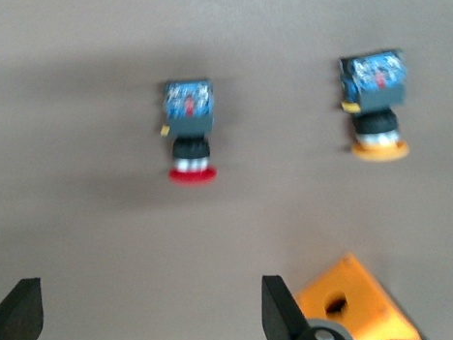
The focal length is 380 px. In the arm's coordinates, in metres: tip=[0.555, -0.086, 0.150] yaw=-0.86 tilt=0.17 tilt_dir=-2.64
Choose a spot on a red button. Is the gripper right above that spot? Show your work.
Red button: at (189, 128)
Where the gripper would land: (167, 170)
Offset right in the picture ≈ 0.018 m
Offset up in the picture ≈ 0.039 m
Picture right, in the arm's axes = (cos(yaw), sin(yaw)) = (cos(-0.86), sin(-0.86)) = (0.652, -0.758)
Picture up, in the arm's axes = (-sin(yaw), cos(yaw)) = (0.758, 0.652)
Move = offset right * picture right + offset up * picture up = 0.018 * (0.652, -0.758) + 0.039 * (0.758, 0.652) = (0.041, 0.012) m
Target = tip + move = (0.555, -0.086) + (0.041, 0.012) = (0.596, -0.074) m
Length of the move = sqrt(0.041^2 + 0.012^2) = 0.043 m
Lined up (within 0.02 m)? 0.043 >= 0.02, so no
